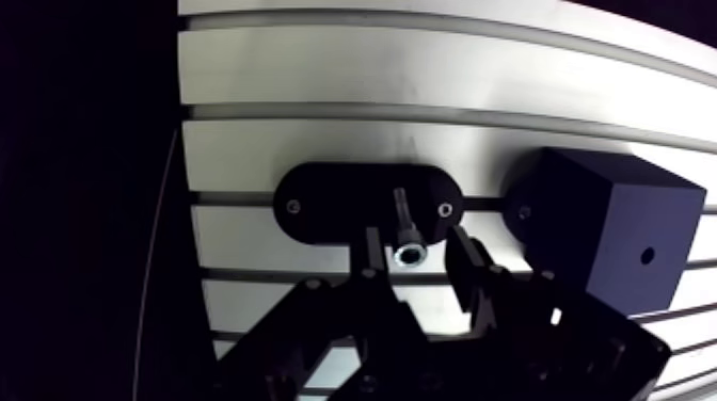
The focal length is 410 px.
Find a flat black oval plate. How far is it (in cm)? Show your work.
Pixel: (331, 205)
Edges: (273, 202), (464, 207)
Span in the image = √((464 − 273)² + (207 − 202)²) = 191 px
Actual span ≈ 10.4 cm
Depth = focal length × actual span ÷ span in the image = 410 × 10.4 ÷ 191 = 22.3 cm
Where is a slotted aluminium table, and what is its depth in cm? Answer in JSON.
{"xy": [375, 76], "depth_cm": 20.5}
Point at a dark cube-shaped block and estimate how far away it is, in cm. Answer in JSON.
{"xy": [603, 240], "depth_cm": 16.1}
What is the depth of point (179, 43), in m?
0.197
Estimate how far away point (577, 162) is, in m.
0.183
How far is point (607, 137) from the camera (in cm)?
21.9
